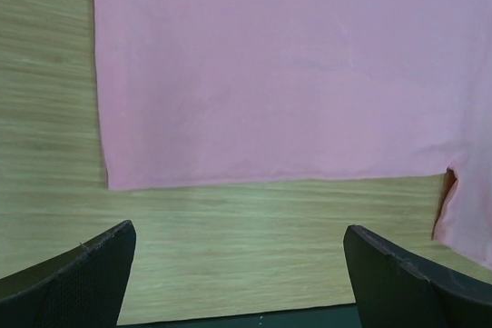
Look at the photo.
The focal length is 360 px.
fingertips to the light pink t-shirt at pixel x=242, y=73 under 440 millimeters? Yes.
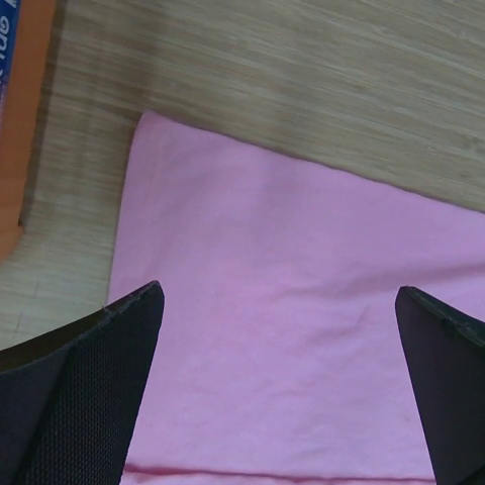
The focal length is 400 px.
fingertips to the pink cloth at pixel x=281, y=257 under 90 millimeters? No.
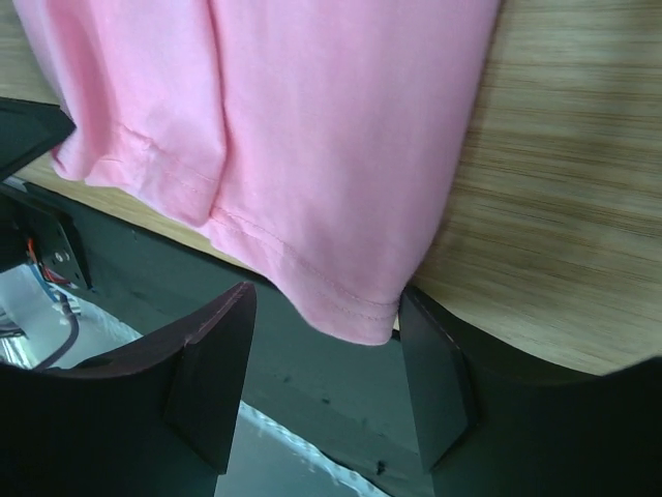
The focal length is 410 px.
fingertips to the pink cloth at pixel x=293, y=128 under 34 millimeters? No.
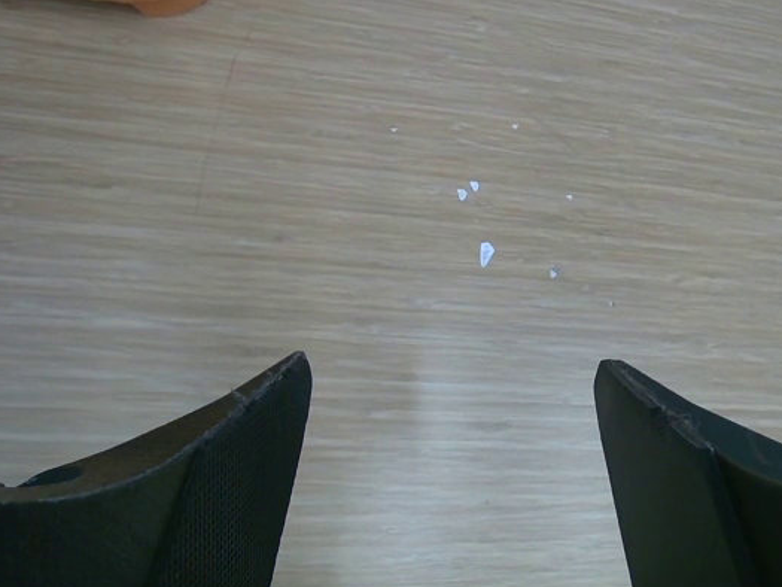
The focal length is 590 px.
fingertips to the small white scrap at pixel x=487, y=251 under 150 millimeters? No.
